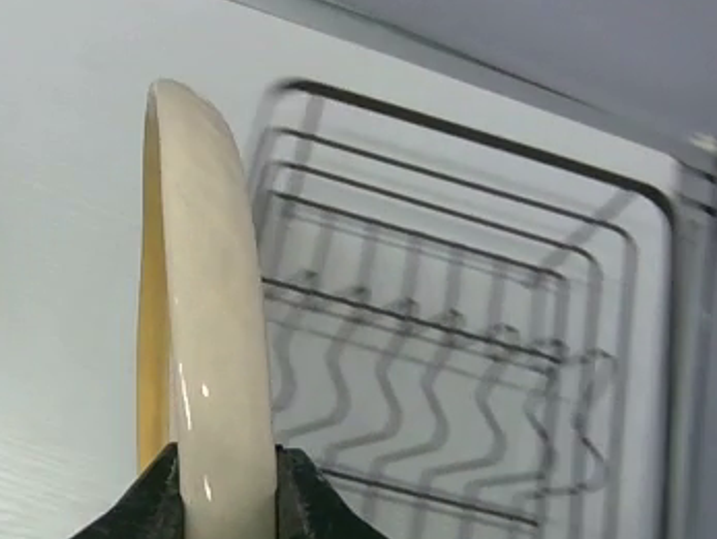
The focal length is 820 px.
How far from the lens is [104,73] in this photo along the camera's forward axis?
55.4cm

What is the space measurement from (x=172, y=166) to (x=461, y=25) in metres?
0.54

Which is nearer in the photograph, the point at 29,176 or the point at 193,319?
the point at 193,319

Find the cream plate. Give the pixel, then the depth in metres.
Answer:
(195, 265), 0.129 metres

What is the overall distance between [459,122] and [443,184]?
5.6cm

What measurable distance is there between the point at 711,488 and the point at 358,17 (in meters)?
0.43

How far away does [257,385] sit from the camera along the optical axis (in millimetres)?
122

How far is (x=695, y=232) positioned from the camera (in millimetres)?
682

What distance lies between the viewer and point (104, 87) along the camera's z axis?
1.805 feet

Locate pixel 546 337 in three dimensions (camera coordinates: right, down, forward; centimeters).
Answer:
(12.6, 4.7, 57.7)

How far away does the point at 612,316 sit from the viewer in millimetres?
602

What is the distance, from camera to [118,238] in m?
0.51

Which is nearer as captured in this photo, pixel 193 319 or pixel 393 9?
pixel 193 319

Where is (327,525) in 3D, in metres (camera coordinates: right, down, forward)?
(-0.004, 0.031, 0.097)

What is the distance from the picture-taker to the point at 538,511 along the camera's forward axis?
524 mm

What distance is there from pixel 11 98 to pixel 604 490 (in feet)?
1.54

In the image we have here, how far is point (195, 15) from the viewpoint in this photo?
59.5cm
